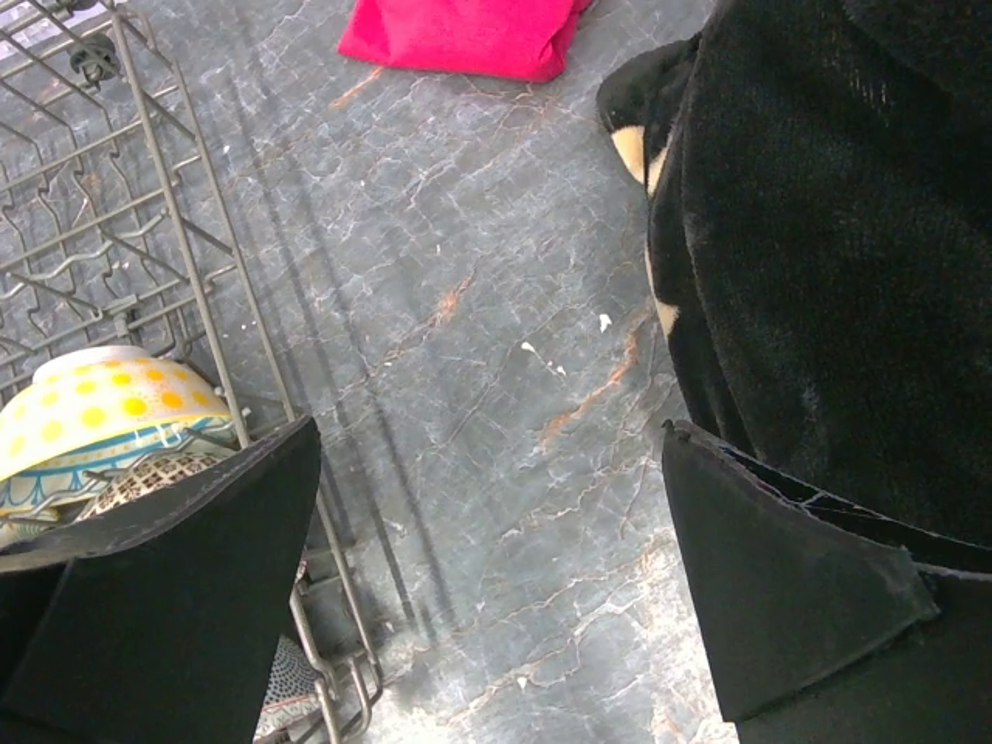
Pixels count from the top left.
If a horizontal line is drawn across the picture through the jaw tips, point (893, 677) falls below it.
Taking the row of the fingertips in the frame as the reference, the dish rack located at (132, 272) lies above it.
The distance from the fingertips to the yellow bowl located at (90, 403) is 21.0 centimeters.
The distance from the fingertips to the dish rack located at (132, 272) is 36.8 centimeters.
